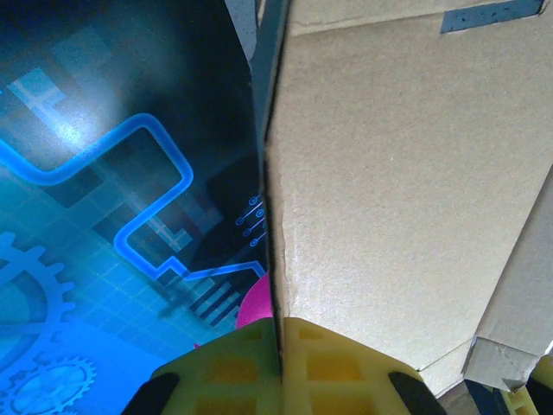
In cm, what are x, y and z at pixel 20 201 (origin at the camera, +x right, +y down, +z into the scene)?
(-27.9, -1.0, 36.2)

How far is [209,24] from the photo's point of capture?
1.283 ft

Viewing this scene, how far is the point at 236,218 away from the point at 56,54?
0.34 metres

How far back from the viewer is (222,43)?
413 mm

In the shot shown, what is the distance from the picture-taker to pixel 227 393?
0.195 ft

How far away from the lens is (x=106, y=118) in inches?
14.72

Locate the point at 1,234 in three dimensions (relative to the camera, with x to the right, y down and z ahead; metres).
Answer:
(-0.302, 0.026, 0.366)

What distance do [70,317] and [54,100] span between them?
305mm

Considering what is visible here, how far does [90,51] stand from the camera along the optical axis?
13.12 inches

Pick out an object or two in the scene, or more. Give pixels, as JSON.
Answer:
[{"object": "paper box", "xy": [406, 173]}]

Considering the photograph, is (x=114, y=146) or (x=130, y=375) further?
(x=130, y=375)

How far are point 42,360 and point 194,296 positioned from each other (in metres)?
0.24

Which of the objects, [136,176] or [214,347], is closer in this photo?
[214,347]

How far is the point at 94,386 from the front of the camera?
572mm

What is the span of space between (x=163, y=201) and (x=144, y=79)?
0.17m

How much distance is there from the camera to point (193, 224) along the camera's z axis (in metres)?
0.53

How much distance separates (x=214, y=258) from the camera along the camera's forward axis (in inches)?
23.81

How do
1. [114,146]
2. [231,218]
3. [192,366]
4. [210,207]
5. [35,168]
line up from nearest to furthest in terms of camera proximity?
[192,366] → [35,168] → [114,146] → [210,207] → [231,218]
